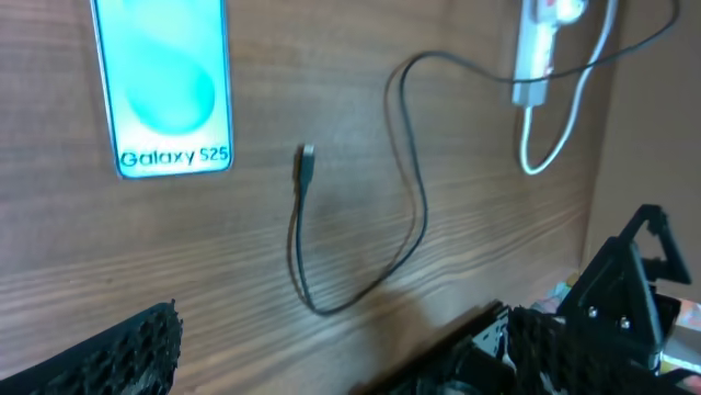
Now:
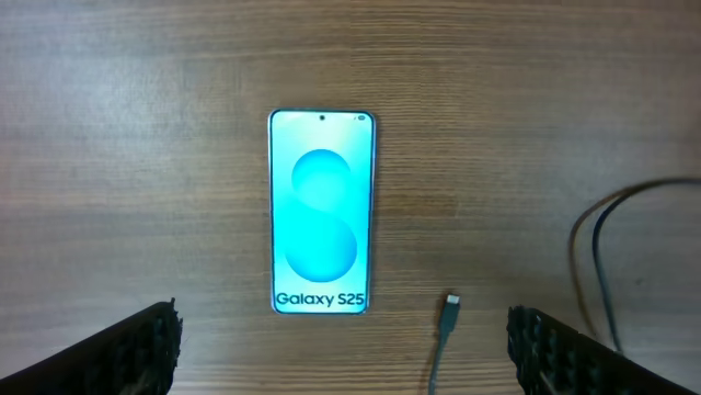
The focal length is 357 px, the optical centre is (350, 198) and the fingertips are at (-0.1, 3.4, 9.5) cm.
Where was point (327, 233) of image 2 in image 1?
[177, 74]
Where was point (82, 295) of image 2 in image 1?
out of view
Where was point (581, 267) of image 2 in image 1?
[393, 119]
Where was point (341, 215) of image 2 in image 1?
[192, 52]
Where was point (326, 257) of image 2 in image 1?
[180, 104]
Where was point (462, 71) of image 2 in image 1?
out of view
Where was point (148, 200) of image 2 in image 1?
out of view
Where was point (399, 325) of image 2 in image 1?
[263, 184]
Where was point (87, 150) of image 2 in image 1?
out of view
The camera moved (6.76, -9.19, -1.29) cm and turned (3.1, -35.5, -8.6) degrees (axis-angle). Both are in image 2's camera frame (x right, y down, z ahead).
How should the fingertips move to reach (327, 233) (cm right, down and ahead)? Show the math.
Same point in image 1: (177, 74)
Lens distortion: small
Without the rotation = (177, 74) rotated by (-3.1, 35.5, 8.6) degrees = (428, 98)
Disparity in y = 98 - 233 = -135 px
Pixels from centre = 98 - 198 = -100 px
Depth = (focal length * move down - pixels from centre * move ahead) / disparity = (357 * (-9.19) - (-100) * (-1.29)) / (-135) = (-3280.83 - 129) / (-135) = -3409.83 / (-135) = 25.3 cm
Right of the camera = (x - centre x) * depth / focal length = (327 - 350) * 25.3 / 357 = -1.6 cm
Down from the camera = (y - centre y) * depth / focal length = (233 - 198) * 25.3 / 357 = 2.5 cm
From the fingertips = (right, down, depth) - fingertips = (-1.6, 2.5, 25.3) - (-0.1, 3.4, 9.5) = (-1.5, -0.9, 15.8) cm
Between the fingers? no
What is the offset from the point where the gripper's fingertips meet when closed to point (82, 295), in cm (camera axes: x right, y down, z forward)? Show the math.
Same point in image 1: out of view, so can't triangulate
Depth by eye ~ 25.7 cm
Right of the camera ~ -19.6 cm
Down from the camera ~ 7.1 cm
From the fingertips = (right, down, depth) - fingertips = (-19.6, 7.1, 25.7) - (-0.1, 3.4, 9.5) = (-19.5, 3.7, 16.2) cm
Between the fingers? no
